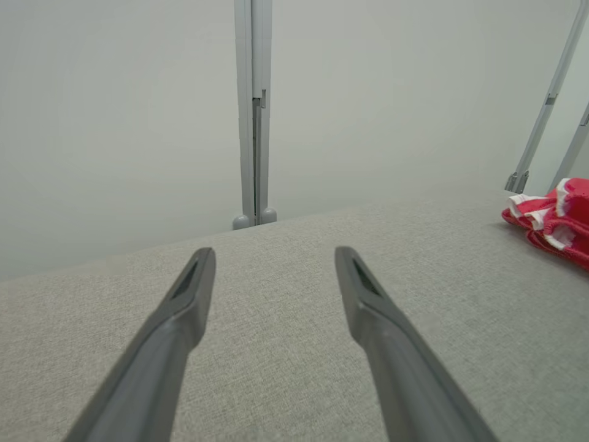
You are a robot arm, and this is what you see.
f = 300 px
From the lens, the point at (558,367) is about 215 millimetres away.
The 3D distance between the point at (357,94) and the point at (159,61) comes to 410 millimetres.
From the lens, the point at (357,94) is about 669 millimetres away.
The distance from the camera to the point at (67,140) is 453 millimetres.
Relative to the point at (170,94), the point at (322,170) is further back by 227 millimetres.
